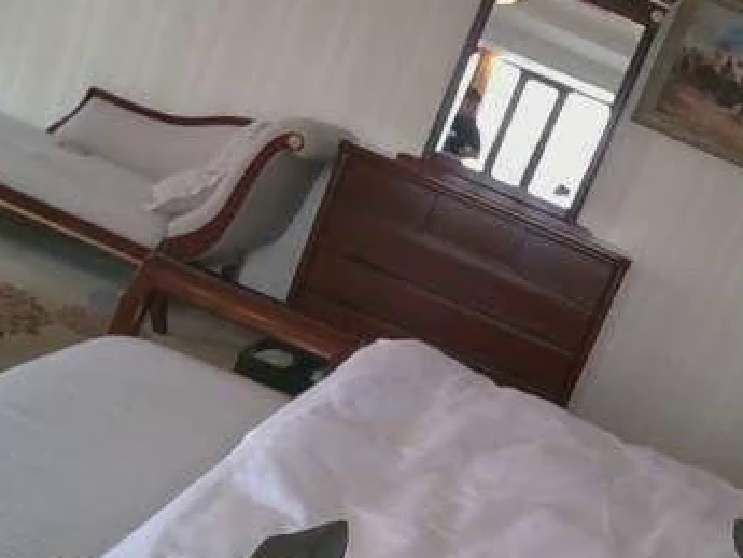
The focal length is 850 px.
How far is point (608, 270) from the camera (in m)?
3.118
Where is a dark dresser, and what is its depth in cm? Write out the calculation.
Position in the image: (423, 255)
Endpoints: (318, 221), (602, 322)
Apparent size = sqrt((602 - 318)^2 + (322 - 221)^2) = 301 px
Physical size ≈ 111.2 cm
Distance from the camera = focal length * physical size / apparent size = 850 * 111.2 / 301 = 314.0 cm
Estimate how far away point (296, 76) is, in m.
3.487
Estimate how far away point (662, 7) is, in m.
3.300
